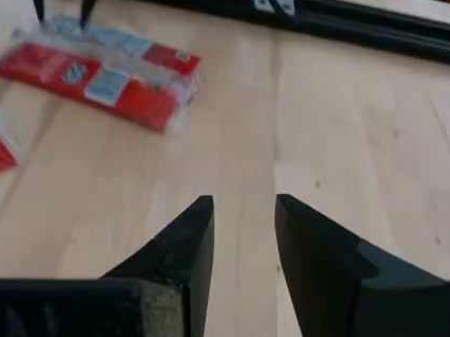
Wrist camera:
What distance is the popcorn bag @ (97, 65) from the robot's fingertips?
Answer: 244 millimeters away.
